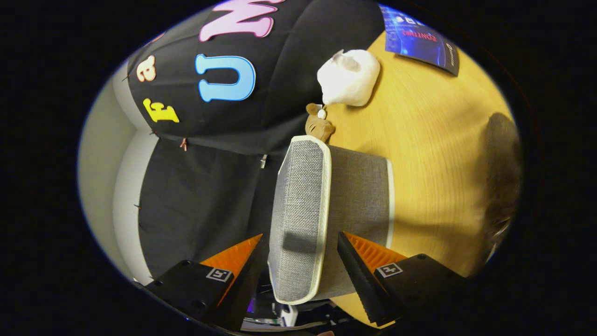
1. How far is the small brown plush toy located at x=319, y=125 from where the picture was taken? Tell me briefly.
19.7 inches from the camera.
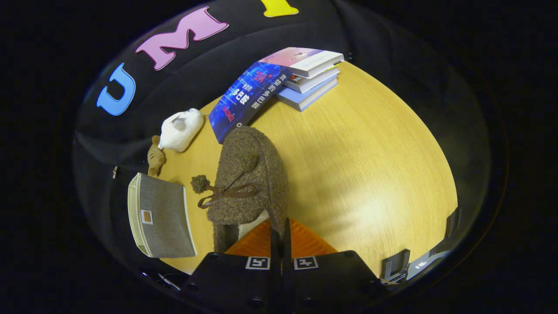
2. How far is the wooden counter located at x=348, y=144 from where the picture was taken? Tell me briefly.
10.0 inches from the camera.
